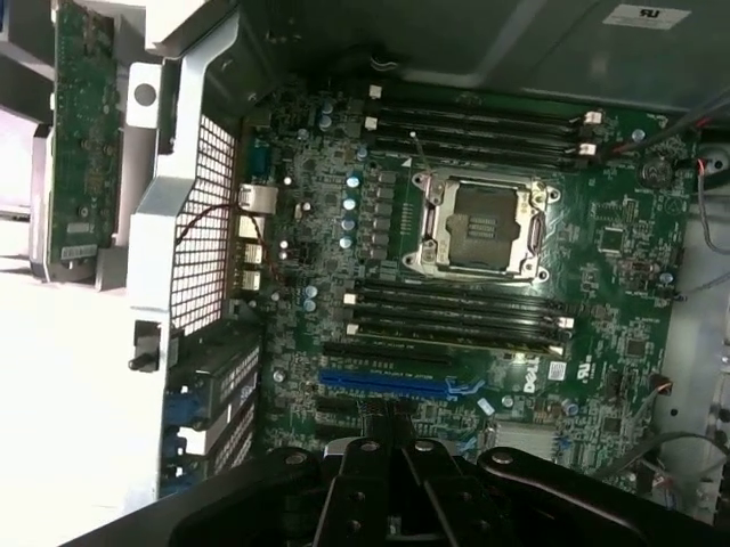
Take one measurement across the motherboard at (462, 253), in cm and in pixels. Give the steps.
Physical span ≈ 24.7 cm
Edges: (451, 440), (472, 92)
Apparent span = sqrt((472 - 451)^2 + (440 - 92)^2) = 349 px
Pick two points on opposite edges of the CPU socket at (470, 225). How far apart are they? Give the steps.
Physical span ≈ 8.6 cm
Edges: (422, 220), (544, 234)
Apparent span = sqrt((544 - 422)^2 + (234 - 220)^2) = 123 px
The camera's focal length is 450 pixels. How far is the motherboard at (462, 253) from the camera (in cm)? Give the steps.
Distance = focal length * physical span / apparent span = 450 * 24.7 / 349 = 31.8 cm
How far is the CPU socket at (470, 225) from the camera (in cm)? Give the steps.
Distance = focal length * physical span / apparent span = 450 * 8.6 / 123 = 31.5 cm
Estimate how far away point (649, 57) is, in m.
0.238
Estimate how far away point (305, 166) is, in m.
0.312
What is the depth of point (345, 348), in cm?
31.5
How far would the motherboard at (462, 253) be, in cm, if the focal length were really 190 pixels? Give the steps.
Distance = focal length * physical span / apparent span = 190 * 24.7 / 349 = 13.4 cm
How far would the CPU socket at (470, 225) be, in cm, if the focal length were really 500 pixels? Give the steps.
Distance = focal length * physical span / apparent span = 500 * 8.6 / 123 = 35.0 cm
